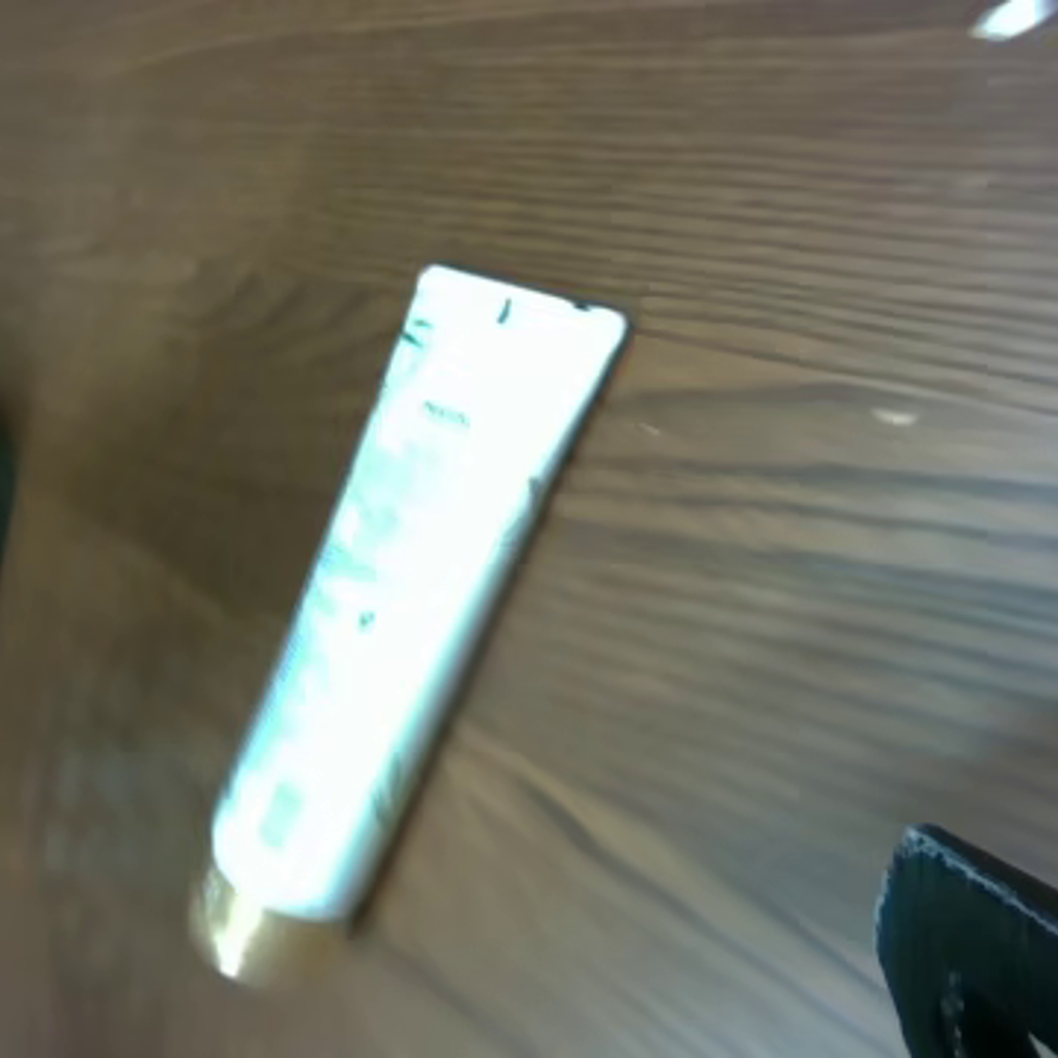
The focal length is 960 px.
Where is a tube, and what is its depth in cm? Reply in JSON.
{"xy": [504, 348], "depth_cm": 27.6}
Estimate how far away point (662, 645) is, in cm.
24.8
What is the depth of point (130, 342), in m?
0.418
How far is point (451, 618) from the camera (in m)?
0.272
